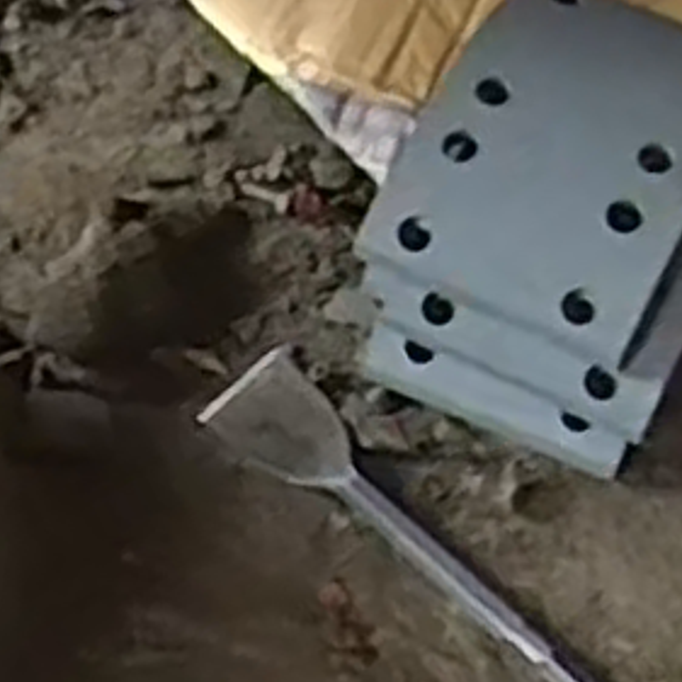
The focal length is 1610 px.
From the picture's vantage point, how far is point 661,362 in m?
0.690

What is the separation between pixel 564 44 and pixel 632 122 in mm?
56

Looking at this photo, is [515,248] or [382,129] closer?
[515,248]

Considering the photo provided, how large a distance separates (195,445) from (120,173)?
0.175 m

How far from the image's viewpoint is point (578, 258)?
2.304 ft

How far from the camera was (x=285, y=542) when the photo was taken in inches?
29.10

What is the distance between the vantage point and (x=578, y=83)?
2.414 ft

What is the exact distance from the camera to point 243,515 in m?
0.746

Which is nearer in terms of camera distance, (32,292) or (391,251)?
(391,251)

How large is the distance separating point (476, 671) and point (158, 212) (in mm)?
284

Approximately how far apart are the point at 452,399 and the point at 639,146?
0.145 meters

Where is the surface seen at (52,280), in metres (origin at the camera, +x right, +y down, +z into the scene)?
(-0.140, -0.030, 0.792)

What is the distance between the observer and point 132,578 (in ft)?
2.393

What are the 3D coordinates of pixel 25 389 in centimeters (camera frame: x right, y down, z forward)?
(-15.1, 2.3, 78.1)

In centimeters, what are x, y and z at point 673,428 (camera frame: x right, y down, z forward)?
(15.4, 4.1, 74.2)

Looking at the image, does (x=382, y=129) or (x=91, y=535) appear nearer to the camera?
(x=91, y=535)

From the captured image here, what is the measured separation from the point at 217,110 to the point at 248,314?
13.6cm

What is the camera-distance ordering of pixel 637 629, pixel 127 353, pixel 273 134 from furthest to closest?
pixel 273 134 > pixel 127 353 > pixel 637 629

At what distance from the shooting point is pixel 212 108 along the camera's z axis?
0.883m

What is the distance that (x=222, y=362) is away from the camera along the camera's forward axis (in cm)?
79.1

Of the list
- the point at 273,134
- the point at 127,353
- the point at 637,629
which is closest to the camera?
the point at 637,629

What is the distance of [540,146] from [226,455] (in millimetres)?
204

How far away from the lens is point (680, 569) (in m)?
0.714
